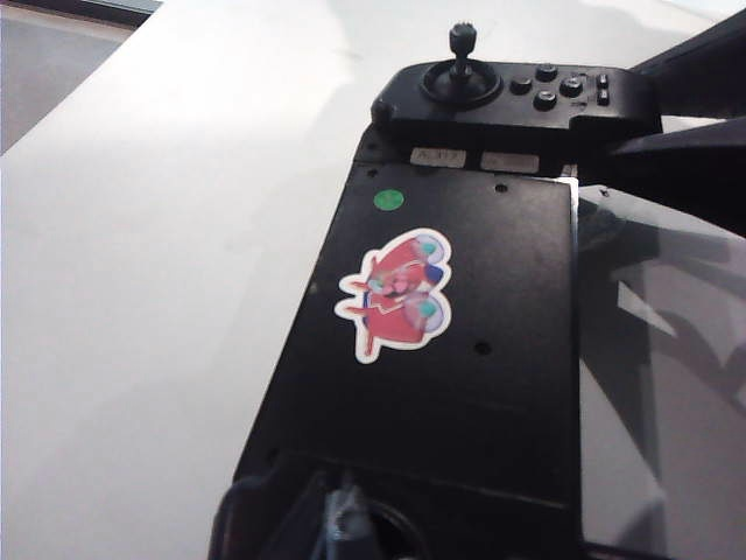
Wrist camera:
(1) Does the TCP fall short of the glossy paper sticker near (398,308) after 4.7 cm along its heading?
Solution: yes
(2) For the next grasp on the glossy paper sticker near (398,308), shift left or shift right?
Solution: right
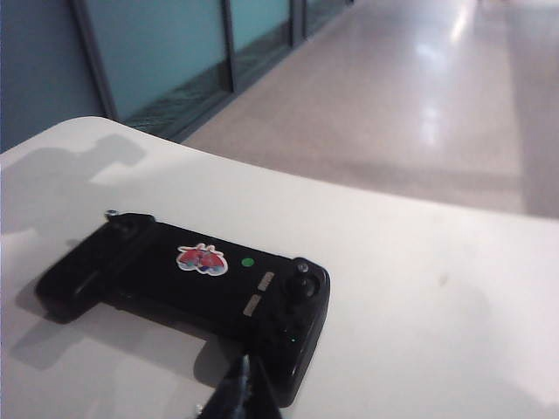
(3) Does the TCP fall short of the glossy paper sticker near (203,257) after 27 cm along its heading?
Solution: no
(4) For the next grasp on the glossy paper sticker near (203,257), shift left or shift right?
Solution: left
